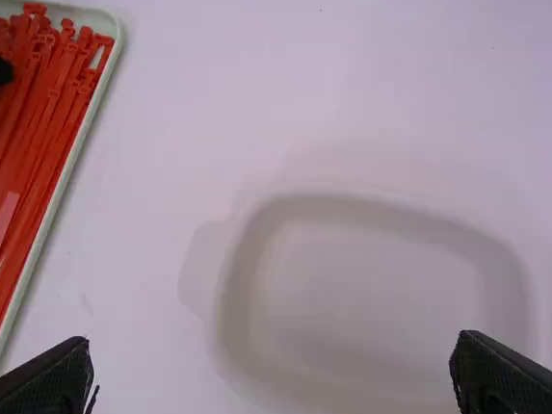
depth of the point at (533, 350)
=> 9.5 inches
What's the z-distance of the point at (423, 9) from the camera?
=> 13.0 inches
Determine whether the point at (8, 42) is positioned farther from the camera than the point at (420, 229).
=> yes
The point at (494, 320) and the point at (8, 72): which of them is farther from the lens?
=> the point at (8, 72)
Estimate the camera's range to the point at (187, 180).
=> 11.9 inches
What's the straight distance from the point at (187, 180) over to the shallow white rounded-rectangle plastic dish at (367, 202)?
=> 5.6 inches
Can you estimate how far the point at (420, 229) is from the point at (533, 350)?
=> 4.1 inches
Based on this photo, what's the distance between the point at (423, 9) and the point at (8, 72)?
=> 14.2 inches
